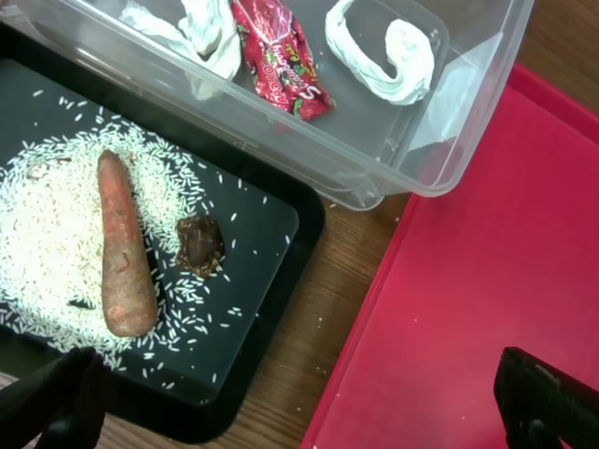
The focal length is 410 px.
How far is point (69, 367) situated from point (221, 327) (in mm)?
223

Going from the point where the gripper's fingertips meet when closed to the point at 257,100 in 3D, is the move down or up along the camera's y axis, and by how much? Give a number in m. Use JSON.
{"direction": "up", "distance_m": 0.099}

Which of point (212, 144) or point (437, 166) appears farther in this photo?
point (212, 144)

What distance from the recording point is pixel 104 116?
29.0 centimetres

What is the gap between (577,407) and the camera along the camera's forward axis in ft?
0.219

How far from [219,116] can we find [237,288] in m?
0.126

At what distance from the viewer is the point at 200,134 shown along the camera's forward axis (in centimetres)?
28.6

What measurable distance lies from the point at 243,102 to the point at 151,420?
210 mm

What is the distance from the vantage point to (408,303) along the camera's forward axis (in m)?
0.334

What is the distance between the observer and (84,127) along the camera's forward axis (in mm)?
287

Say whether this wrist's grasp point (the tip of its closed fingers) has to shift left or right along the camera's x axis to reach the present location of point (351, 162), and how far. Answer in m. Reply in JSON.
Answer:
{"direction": "right", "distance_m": 0.029}

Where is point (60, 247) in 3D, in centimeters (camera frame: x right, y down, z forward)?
(-16.5, 1.6, 28.0)

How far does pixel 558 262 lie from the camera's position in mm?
367

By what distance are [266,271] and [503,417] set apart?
23.0 cm

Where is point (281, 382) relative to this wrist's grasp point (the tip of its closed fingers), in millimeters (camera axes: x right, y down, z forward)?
(-14, 86, 213)

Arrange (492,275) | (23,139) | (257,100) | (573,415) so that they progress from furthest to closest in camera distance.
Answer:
(492,275), (23,139), (257,100), (573,415)

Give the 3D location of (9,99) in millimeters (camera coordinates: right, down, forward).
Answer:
(-201, -87, 279)

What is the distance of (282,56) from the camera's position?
1.001 feet

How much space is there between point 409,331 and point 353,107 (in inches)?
7.44

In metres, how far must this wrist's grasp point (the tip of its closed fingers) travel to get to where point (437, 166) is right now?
0.188

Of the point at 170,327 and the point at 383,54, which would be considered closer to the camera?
the point at 170,327

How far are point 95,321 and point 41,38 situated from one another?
20.3cm

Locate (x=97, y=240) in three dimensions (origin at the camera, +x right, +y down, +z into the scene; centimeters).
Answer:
(-14.2, 1.1, 28.5)

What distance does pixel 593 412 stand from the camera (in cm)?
6.4

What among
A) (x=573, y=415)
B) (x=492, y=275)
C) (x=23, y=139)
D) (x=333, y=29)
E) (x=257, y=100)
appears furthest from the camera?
(x=492, y=275)

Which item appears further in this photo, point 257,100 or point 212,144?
point 212,144

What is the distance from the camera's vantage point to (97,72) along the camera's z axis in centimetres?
27.0
